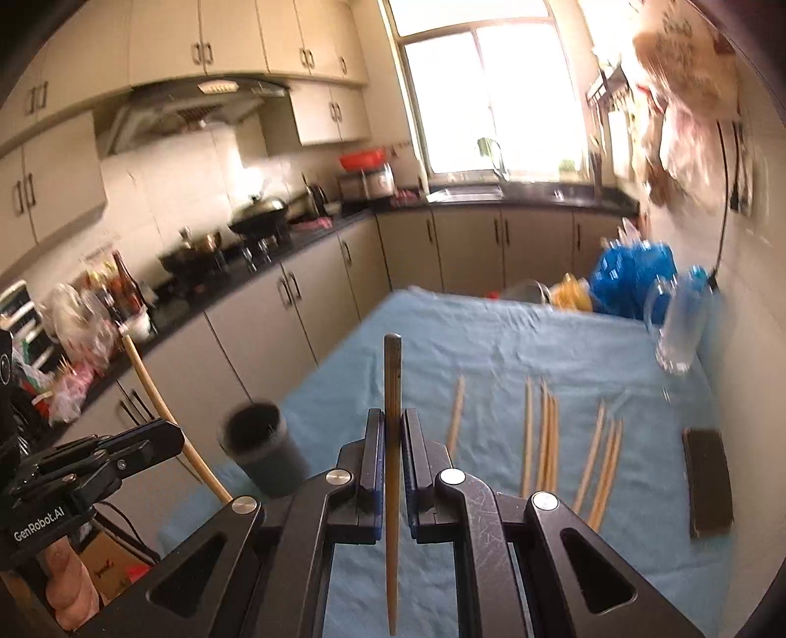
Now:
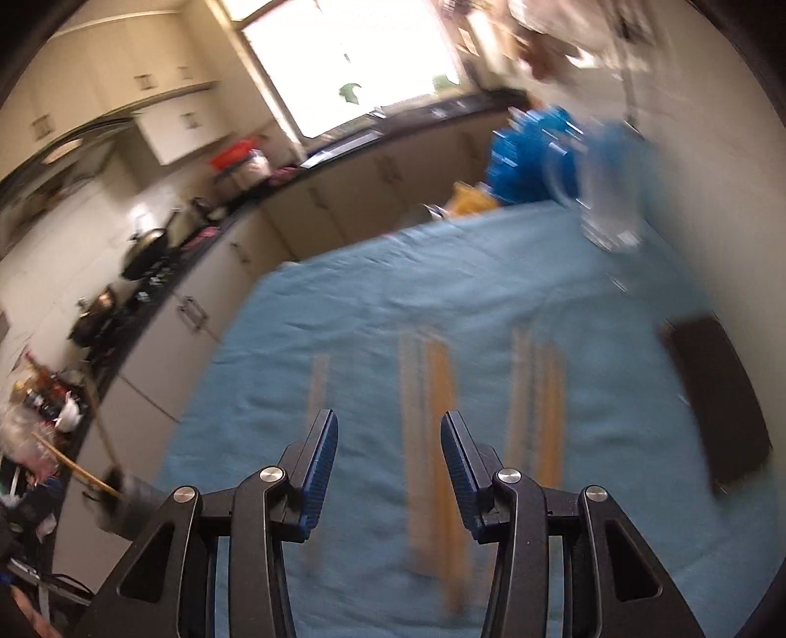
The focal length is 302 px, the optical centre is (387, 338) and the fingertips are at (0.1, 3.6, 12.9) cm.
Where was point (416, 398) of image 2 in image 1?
[533, 428]
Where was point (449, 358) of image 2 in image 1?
[557, 410]
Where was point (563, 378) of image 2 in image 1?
[621, 441]
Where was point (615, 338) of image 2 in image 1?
[655, 428]
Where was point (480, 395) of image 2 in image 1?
[572, 438]
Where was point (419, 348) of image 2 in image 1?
[537, 396]
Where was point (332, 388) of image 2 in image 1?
[469, 403]
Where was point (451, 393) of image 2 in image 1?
[556, 431]
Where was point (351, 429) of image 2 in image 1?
[486, 435]
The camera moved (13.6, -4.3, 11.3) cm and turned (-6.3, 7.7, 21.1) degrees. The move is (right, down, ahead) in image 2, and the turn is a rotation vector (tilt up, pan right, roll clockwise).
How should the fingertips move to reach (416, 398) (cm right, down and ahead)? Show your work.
In image 1: (533, 428)
Lens distortion: too large to triangulate
Depth ≈ 26.4 cm
Right of the camera ≈ 2.6 cm
Down from the camera ≈ 5.4 cm
Offset = (right, down, depth) - fingertips = (2.6, 5.4, 26.4) - (0.1, 3.6, 12.9) = (2.5, 1.8, 13.5) cm
Is that point where the fingertips would close? no
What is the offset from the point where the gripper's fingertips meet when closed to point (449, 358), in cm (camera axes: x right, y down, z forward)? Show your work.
In image 1: (557, 410)
Lens distortion: too large to triangulate
Depth ≈ 27.9 cm
Right of the camera = (x - centre x) · depth / focal length = (449 - 387) · 27.9 / 302 = 5.7 cm
Down from the camera = (y - centre y) · depth / focal length = (358 - 338) · 27.9 / 302 = 1.8 cm
Offset = (right, down, depth) - fingertips = (5.7, 1.8, 27.9) - (0.1, 3.6, 12.9) = (5.6, -1.8, 15.0) cm
Is that point where the fingertips would close? no
